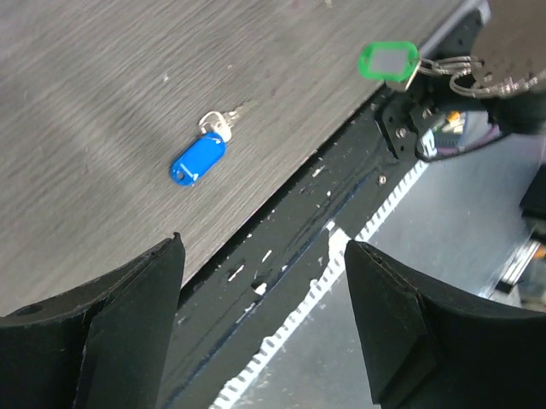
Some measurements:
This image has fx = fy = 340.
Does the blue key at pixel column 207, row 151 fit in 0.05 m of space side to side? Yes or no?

yes

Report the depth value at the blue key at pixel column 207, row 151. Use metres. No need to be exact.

0.25 m

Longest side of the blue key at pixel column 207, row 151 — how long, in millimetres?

47 mm

